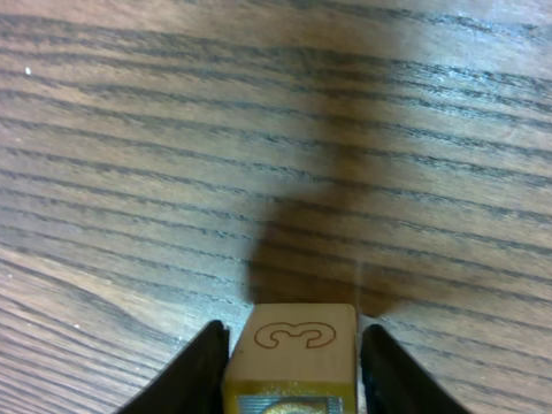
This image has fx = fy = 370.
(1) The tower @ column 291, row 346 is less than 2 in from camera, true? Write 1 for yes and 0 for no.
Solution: 0
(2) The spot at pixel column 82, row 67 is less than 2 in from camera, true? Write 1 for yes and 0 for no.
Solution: 0
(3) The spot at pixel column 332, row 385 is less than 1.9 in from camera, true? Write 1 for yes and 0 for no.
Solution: 0
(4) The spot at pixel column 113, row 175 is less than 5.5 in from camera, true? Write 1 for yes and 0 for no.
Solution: 1
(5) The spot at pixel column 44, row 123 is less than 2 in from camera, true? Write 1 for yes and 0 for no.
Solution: 0
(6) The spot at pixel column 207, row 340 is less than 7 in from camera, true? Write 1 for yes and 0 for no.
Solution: 1
